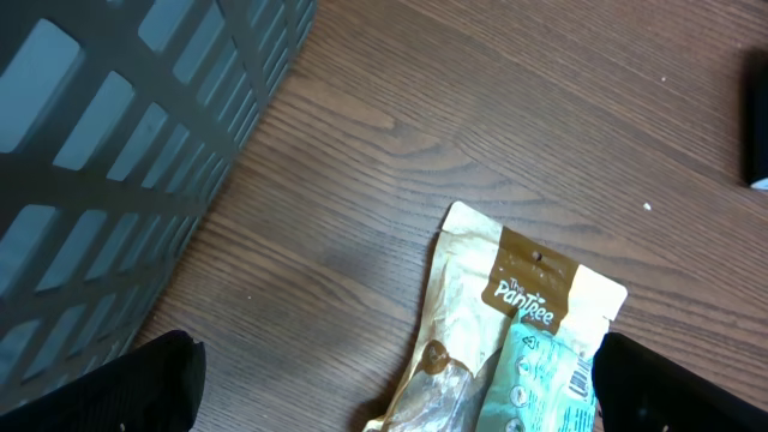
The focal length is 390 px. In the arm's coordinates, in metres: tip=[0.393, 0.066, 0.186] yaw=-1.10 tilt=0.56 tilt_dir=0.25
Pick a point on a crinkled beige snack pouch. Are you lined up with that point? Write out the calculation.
Crinkled beige snack pouch: pixel (499, 276)
Where the gripper would land: (349, 285)
Gap right in the picture: about 0.107 m
Gap up in the picture: about 0.008 m
Picture right, in the arm's axes = (cos(yaw), sin(yaw)) = (cos(-1.10), sin(-1.10)) = (0.454, -0.891)
Picture up, in the arm's axes = (-sin(yaw), cos(yaw)) = (0.891, 0.454)
Move = gap right * picture right + gap up * picture up = 0.107 * (0.454, -0.891) + 0.008 * (0.891, 0.454) = (0.056, -0.092) m
Goal = tip + move = (0.393, 0.066) + (0.056, -0.092) = (0.449, -0.026) m
Length of the move = sqrt(0.056^2 + (-0.092)^2) = 0.108 m
Lined up (within 0.02 m)? 0.108 >= 0.02, so no
